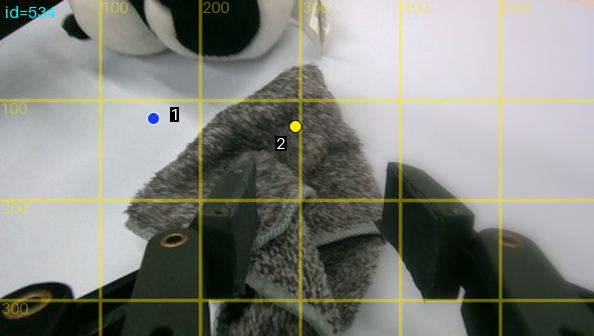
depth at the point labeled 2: 18.9 centimetres
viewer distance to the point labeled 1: 27.9 centimetres
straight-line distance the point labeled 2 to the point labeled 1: 15.9 centimetres
